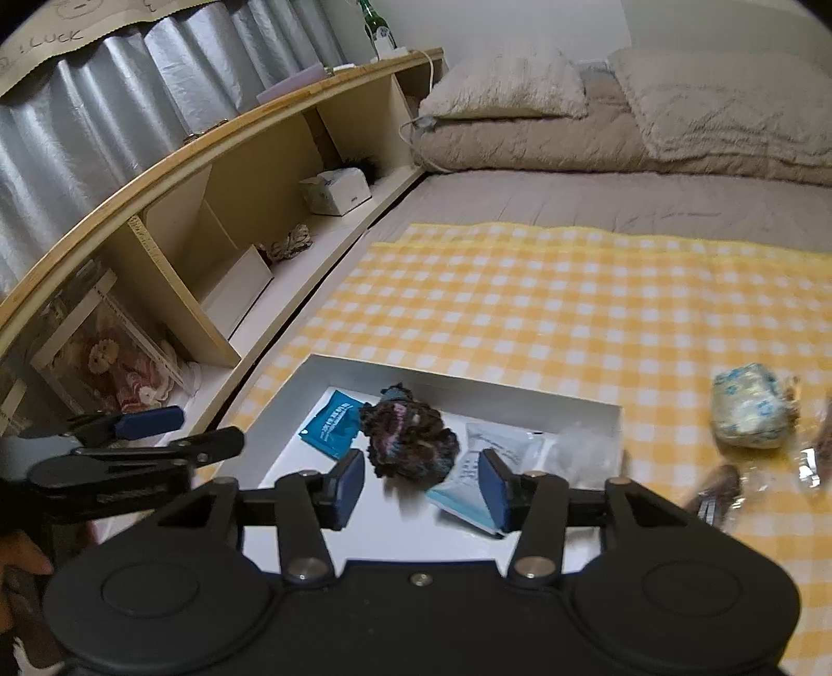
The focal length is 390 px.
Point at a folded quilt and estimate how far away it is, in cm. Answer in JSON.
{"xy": [546, 143], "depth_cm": 67.1}
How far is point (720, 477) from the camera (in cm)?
21.6
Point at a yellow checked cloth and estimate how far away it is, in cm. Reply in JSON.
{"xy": [546, 317], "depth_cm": 42.0}
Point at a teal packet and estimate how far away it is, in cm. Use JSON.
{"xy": [329, 423], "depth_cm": 36.4}
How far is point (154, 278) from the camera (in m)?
0.383
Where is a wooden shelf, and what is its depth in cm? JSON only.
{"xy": [250, 172], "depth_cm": 68.9}
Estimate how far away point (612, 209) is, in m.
0.545
